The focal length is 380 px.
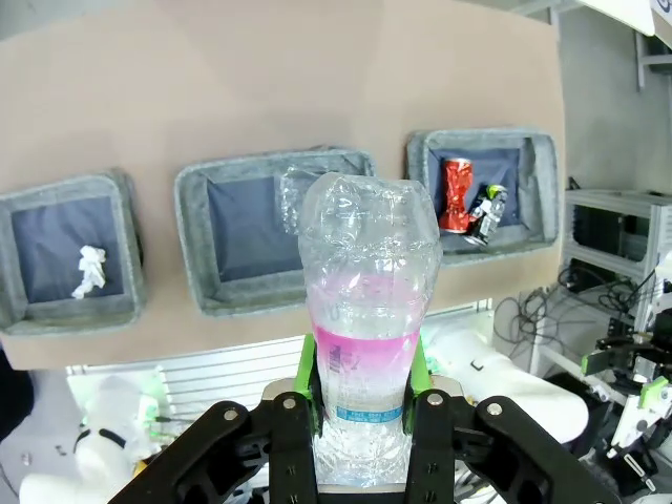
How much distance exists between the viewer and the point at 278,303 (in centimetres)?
56.2

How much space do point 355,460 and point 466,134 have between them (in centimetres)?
56.6

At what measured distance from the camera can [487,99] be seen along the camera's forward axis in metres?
0.645

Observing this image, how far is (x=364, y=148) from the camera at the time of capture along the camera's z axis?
1.993ft

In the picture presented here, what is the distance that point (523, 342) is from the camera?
2.058 m

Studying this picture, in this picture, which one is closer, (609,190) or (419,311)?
(419,311)

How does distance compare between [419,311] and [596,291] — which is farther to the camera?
[596,291]

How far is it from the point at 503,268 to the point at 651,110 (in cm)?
260.7

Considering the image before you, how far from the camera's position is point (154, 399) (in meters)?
0.742

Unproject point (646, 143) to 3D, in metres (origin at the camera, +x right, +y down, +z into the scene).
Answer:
(2.222, -0.837, 2.039)

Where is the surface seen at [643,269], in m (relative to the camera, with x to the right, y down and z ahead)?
(1.317, 0.048, 1.290)

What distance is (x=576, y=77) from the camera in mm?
1741

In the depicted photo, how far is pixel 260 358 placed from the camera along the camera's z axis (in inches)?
31.79

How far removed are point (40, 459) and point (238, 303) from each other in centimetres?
190.2

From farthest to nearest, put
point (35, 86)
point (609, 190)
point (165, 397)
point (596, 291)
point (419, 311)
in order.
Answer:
point (609, 190) > point (596, 291) > point (165, 397) > point (35, 86) > point (419, 311)

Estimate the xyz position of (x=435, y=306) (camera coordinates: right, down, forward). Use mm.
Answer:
(183, 93, 722)

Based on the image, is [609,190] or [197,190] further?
[609,190]

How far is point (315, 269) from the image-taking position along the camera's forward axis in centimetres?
10.5

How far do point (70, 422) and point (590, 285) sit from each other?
2.754 m

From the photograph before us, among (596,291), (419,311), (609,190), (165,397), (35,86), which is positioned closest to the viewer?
(419,311)

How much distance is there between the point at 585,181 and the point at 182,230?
2230 mm

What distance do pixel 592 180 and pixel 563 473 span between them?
242.1 centimetres

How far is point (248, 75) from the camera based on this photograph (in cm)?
52.9
